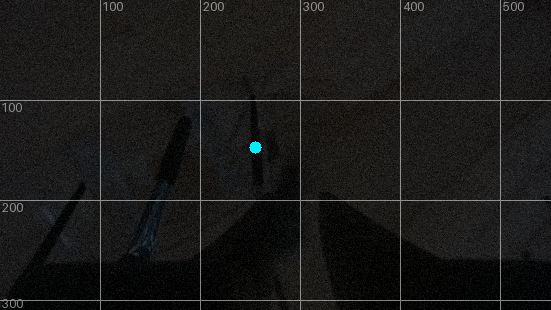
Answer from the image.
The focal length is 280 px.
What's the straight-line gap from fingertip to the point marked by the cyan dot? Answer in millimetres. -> 135 mm
